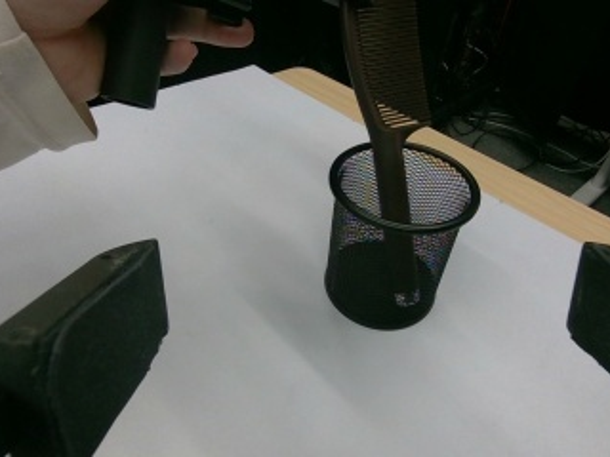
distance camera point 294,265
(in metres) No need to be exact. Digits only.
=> 0.32
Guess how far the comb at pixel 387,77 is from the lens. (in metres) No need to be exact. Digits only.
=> 0.23
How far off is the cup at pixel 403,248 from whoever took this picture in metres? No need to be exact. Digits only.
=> 0.23
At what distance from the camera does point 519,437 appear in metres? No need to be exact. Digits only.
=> 0.23
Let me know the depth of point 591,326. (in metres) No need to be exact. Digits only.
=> 0.08
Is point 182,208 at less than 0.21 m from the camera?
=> No
